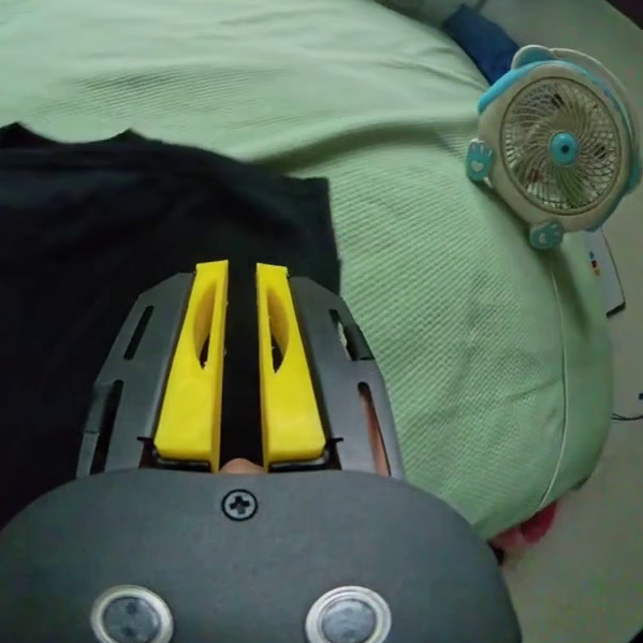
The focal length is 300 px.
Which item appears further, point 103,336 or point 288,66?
point 288,66

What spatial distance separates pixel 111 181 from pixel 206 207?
8.4 centimetres

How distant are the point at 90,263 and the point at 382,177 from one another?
0.993ft

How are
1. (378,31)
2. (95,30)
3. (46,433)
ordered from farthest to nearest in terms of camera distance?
(378,31)
(95,30)
(46,433)

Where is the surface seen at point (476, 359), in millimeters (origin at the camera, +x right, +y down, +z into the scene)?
(172, 45, 317)

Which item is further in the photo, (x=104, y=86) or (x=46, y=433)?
(x=104, y=86)

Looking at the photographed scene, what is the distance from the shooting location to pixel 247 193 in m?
0.229

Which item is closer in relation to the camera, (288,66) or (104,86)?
(104,86)

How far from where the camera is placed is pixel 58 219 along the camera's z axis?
15.9 cm

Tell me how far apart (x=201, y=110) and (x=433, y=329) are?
335 mm

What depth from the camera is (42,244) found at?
15.3cm

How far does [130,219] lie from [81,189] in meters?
0.052

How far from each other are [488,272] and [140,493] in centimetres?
40.6

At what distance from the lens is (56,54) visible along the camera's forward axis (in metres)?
0.176

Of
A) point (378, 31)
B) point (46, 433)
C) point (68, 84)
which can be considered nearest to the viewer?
point (46, 433)

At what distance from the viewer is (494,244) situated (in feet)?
1.251

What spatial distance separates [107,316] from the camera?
17.4 cm

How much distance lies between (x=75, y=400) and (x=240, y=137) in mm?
284

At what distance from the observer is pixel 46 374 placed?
0.147 meters

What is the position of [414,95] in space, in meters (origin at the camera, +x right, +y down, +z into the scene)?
(0.196, -0.397, 0.442)

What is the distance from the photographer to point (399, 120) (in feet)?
1.113

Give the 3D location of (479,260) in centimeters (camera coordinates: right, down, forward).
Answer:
(20.0, -6.8, 35.0)

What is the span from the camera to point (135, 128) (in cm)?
21.3
